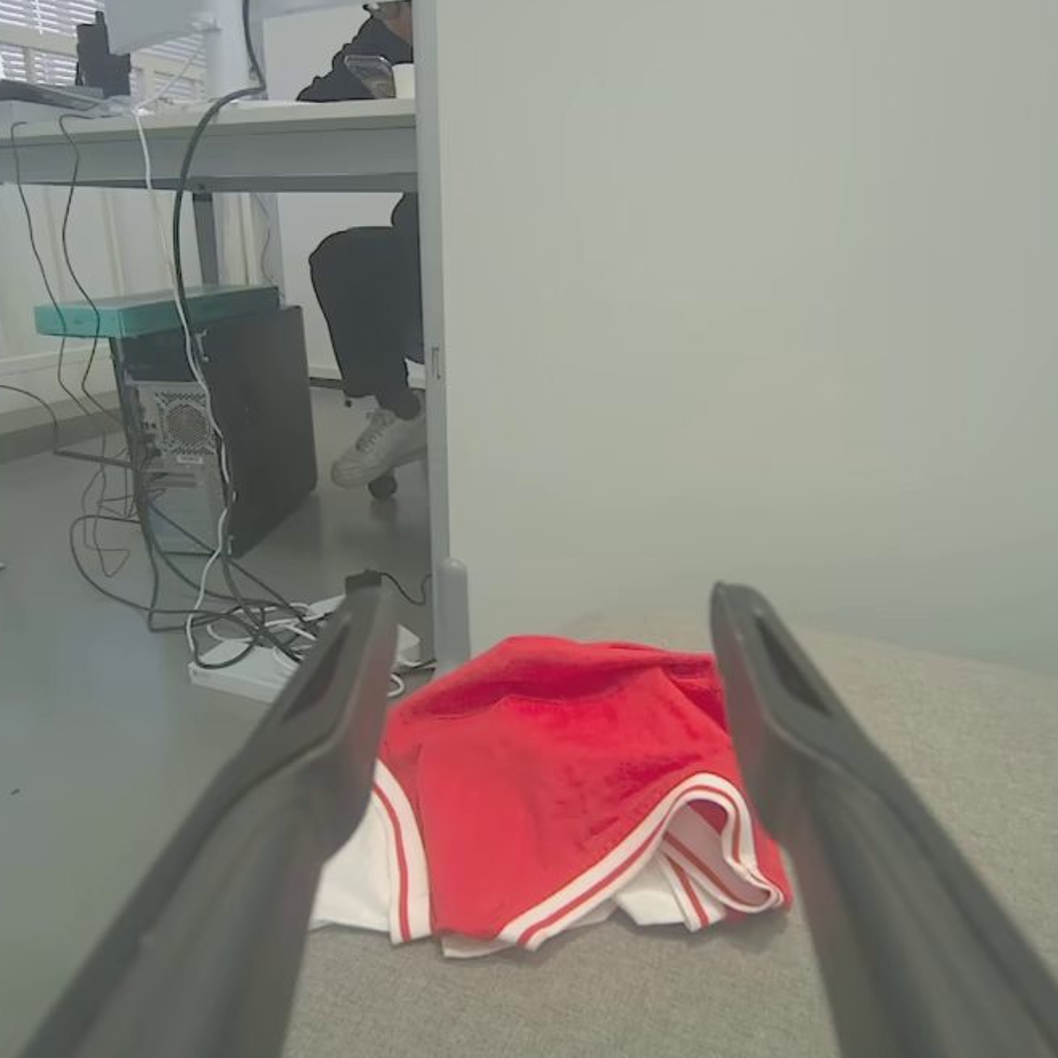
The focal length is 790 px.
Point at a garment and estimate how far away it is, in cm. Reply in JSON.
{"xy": [556, 809], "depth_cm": 33.8}
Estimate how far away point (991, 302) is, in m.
0.691
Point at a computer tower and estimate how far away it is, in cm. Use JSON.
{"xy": [249, 344], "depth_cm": 165.0}
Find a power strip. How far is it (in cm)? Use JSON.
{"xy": [256, 676], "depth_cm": 117.3}
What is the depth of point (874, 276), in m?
0.720
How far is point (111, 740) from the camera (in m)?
1.064
